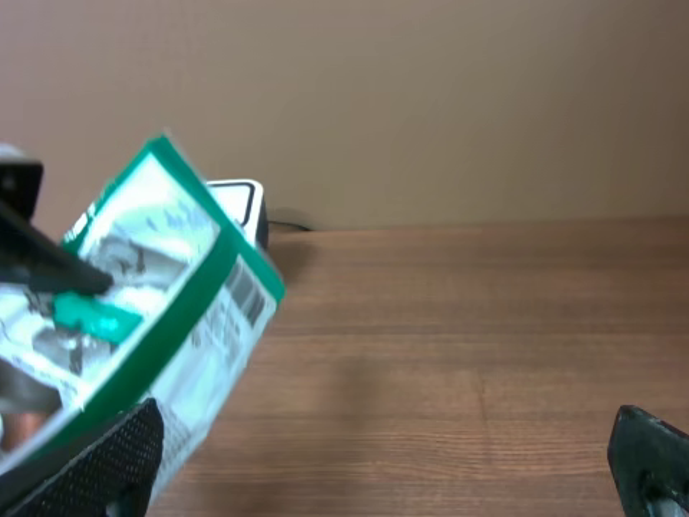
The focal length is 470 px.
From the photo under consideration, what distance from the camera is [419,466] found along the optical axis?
292mm

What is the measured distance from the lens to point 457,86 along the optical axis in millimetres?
539

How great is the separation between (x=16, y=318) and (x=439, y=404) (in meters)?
0.258

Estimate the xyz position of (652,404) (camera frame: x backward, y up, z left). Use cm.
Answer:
(-31.3, -10.4, -22.0)

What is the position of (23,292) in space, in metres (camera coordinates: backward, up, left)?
(-0.208, -0.014, 0.135)

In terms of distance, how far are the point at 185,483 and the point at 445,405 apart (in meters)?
0.180

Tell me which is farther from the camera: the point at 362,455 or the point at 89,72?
the point at 89,72

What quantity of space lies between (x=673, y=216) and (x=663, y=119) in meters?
0.136

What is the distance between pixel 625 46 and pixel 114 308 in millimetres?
574

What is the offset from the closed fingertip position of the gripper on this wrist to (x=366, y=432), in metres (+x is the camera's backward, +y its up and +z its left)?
(-0.227, -0.086, -0.008)

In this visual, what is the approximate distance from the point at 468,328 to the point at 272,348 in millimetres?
177

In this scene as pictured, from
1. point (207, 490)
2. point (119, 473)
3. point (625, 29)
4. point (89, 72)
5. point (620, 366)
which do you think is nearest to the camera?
point (119, 473)

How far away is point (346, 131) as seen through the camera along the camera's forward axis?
1.888 ft

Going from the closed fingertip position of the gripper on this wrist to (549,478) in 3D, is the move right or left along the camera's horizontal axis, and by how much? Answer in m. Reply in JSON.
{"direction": "right", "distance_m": 0.116}

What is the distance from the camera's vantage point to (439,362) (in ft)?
1.237

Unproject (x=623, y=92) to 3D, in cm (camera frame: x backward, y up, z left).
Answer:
(-52.3, 19.8, -33.3)

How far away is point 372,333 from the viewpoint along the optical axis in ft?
1.380

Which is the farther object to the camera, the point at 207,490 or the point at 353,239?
the point at 353,239

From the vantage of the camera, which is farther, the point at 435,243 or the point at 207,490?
the point at 435,243

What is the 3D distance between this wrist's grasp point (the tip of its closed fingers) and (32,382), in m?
0.159

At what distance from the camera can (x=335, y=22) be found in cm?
51.9

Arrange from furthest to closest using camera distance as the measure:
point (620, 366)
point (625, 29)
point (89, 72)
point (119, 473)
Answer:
1. point (89, 72)
2. point (625, 29)
3. point (620, 366)
4. point (119, 473)

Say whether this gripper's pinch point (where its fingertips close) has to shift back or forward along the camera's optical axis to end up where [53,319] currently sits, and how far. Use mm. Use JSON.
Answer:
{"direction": "forward", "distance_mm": 112}

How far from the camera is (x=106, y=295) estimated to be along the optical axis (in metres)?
0.219

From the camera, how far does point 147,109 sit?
584mm

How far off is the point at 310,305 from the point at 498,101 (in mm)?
328

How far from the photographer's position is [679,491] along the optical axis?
0.224ft
